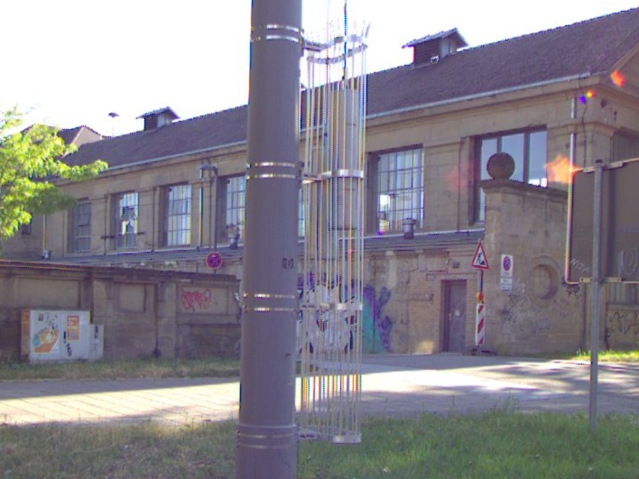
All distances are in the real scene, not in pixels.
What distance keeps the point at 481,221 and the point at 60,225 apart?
2767cm

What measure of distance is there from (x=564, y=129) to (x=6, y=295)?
1909cm

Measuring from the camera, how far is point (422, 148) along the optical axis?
32.4 m

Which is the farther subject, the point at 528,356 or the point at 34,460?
the point at 528,356

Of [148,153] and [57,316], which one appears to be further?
[148,153]

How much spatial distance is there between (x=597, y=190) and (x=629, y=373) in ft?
30.3

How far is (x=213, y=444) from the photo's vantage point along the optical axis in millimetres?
7884

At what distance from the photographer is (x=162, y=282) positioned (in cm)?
1630

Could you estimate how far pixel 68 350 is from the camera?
14435 millimetres

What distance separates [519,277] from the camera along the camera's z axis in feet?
81.3

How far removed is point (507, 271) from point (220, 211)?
18.3 metres

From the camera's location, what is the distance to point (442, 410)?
1048cm

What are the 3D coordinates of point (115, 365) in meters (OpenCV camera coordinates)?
(-3.15, 1.88, 13.53)

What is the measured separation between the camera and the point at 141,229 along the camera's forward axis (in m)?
43.7

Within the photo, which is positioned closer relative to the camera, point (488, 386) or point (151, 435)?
point (151, 435)

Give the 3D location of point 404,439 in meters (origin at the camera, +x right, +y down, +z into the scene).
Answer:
(0.78, 1.78, 8.29)

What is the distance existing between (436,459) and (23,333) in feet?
29.2

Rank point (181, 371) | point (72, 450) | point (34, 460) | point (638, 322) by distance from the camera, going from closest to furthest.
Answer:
1. point (34, 460)
2. point (72, 450)
3. point (181, 371)
4. point (638, 322)

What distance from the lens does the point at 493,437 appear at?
28.9 feet

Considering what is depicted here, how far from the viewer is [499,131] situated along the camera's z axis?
30.3 metres

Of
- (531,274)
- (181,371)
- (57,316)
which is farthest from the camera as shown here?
(531,274)

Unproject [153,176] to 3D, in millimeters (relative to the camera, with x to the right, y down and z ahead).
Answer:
(-8086, -2958, 43283)

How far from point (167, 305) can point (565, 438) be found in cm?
916
